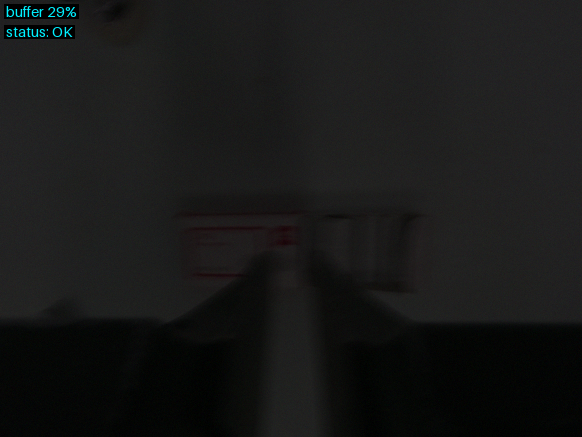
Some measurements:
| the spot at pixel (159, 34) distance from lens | 7 inches. |
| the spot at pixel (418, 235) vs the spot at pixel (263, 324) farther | The spot at pixel (418, 235). |
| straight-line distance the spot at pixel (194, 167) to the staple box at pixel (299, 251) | 3 inches. |
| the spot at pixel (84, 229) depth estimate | 8 inches. |
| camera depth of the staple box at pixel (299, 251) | 7 inches. |
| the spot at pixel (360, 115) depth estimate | 7 inches. |
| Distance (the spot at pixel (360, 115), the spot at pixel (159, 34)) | 5 inches. |
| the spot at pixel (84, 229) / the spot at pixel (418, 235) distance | 7 inches. |
